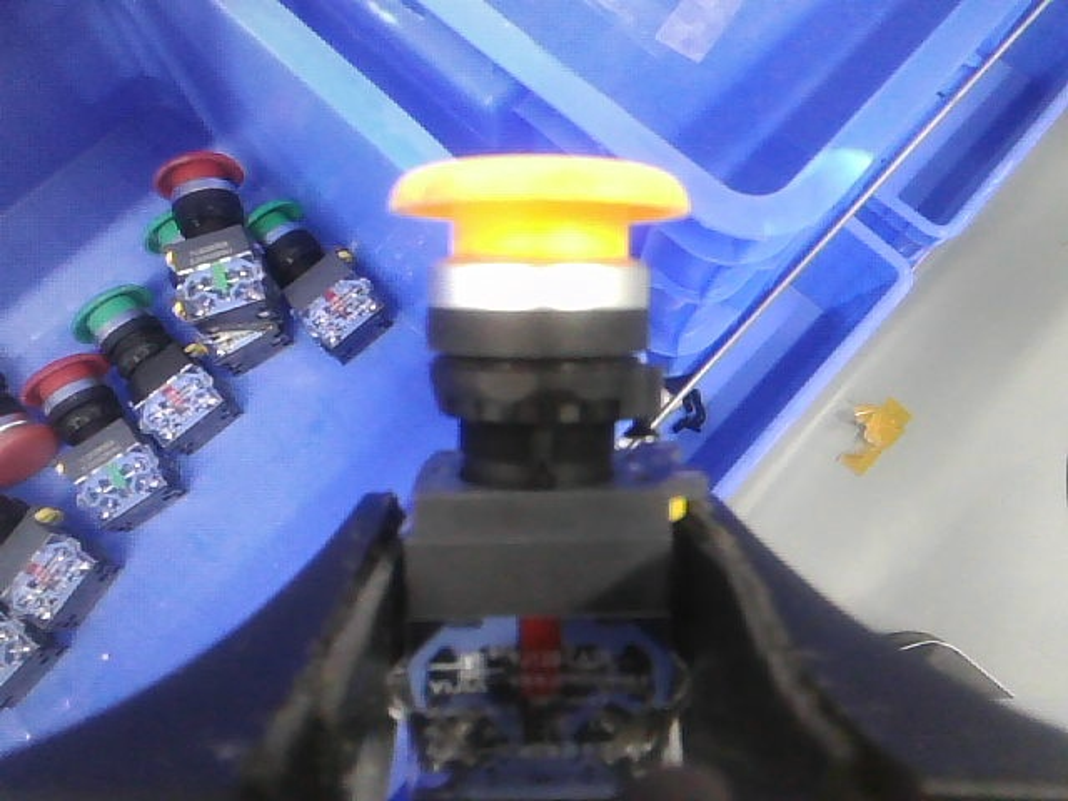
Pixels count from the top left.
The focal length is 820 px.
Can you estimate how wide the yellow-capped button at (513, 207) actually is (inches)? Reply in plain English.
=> The physical width of the yellow-capped button at (513, 207) comes out to 0.5 inches.
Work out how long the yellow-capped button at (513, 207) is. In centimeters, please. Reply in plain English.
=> End to end, the yellow-capped button at (513, 207) spans about 3.7 centimeters.
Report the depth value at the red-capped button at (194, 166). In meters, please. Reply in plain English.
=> The estimated depth of the red-capped button at (194, 166) from the camera is 0.364 meters.
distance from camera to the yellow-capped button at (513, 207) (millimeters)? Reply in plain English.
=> The distance between the lens and the yellow-capped button at (513, 207) is 95 millimeters.
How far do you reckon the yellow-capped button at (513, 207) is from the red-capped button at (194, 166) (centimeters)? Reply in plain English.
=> From the yellow-capped button at (513, 207) to the red-capped button at (194, 166) it is 31.5 centimeters.
